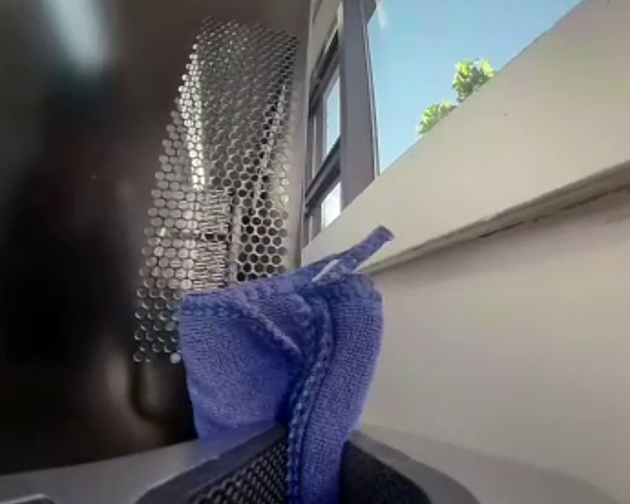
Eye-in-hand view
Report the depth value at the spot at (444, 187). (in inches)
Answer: The spot at (444, 187) sits about 7.9 in away.
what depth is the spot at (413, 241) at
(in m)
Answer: 0.233 m, roughly.
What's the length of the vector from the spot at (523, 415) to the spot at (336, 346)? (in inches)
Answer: Roughly 6.1 in in a straight line.
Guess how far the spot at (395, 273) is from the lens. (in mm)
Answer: Maybe 304 mm.
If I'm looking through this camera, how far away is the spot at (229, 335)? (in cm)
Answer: About 8.9 cm.
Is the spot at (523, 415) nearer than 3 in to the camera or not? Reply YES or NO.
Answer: NO.
